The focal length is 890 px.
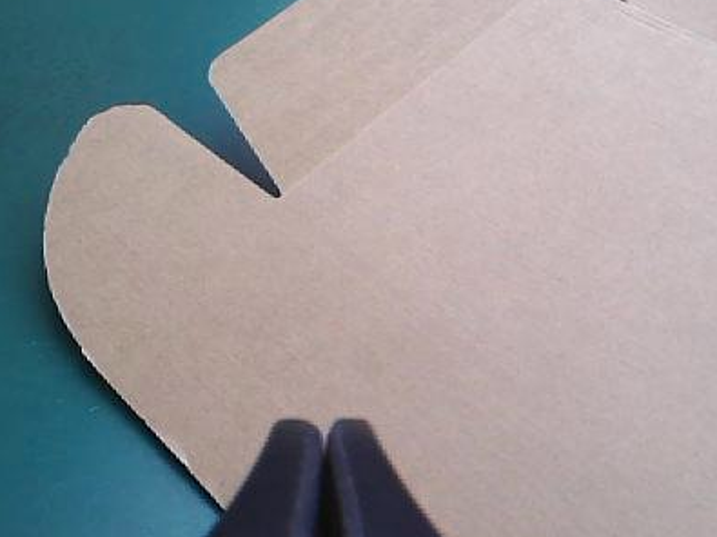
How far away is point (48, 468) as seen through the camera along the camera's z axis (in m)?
0.294

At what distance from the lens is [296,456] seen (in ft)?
0.346

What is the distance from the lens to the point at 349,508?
0.095 metres

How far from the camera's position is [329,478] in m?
0.101

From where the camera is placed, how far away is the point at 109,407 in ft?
1.036

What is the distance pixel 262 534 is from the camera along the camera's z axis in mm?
89

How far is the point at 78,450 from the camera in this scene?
0.988 feet

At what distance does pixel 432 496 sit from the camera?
0.273 meters
